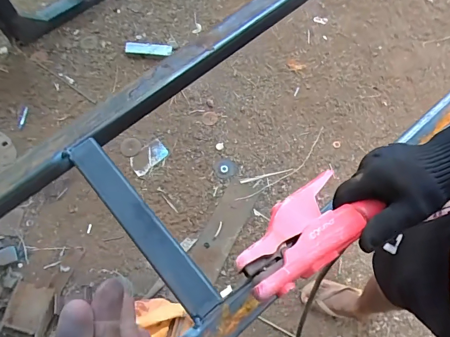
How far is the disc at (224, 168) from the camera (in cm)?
140.3
